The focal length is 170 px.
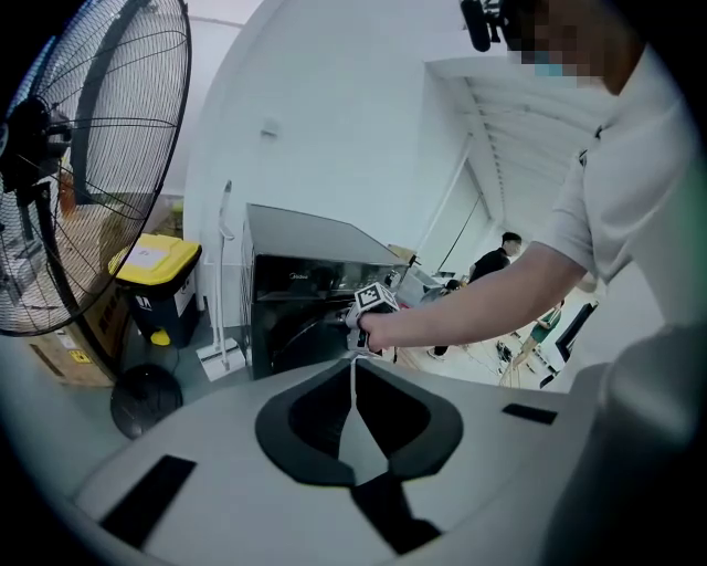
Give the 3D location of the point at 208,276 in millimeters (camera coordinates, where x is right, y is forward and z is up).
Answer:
(-776, 730, 24)

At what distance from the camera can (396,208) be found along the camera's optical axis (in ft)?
4.900

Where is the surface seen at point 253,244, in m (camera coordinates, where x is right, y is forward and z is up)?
(-0.224, 0.339, 0.083)

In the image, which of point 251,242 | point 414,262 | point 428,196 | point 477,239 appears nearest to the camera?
point 251,242

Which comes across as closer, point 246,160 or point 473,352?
point 246,160

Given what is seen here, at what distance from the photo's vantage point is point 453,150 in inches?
56.89

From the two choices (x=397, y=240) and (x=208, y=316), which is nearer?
(x=208, y=316)

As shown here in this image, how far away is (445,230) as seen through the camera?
2592 mm

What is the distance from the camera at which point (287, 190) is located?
89.0cm

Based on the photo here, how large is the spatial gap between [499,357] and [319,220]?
3.874 meters

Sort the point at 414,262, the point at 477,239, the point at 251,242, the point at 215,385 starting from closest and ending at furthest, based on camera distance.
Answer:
the point at 251,242
the point at 215,385
the point at 414,262
the point at 477,239

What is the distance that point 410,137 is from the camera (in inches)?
43.36

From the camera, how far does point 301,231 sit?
53.0cm

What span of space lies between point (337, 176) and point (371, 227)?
1.867 ft

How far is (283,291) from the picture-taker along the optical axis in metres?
0.399

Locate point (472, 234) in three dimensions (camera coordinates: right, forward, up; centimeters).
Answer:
(297.9, 356.9, 116.3)

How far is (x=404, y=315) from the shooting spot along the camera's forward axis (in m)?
0.306

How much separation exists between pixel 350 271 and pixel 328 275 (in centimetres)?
7.0

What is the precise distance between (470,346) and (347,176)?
10.225 feet

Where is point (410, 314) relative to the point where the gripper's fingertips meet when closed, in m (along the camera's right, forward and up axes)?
(0.099, 0.189, -0.009)

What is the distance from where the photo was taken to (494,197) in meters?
2.777

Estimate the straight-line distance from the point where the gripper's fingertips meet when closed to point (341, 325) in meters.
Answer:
0.301

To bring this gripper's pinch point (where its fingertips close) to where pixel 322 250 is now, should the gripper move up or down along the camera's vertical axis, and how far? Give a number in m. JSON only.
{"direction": "up", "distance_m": 0.140}

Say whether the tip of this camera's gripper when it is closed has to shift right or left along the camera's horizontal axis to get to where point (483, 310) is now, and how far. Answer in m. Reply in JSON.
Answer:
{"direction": "right", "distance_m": 0.185}

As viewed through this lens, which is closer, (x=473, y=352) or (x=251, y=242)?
(x=251, y=242)

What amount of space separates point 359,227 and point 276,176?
76.8 centimetres

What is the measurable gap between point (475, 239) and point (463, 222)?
4.799ft
